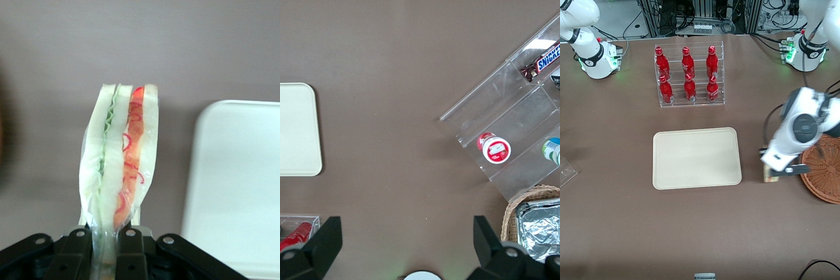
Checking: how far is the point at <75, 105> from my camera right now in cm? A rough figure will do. 29 cm
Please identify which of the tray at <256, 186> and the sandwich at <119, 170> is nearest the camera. The sandwich
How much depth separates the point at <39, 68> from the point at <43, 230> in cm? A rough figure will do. 6 cm
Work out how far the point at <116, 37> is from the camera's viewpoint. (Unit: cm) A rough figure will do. 27 cm
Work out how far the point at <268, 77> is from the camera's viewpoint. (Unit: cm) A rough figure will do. 28 cm
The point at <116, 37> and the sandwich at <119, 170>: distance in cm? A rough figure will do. 20 cm
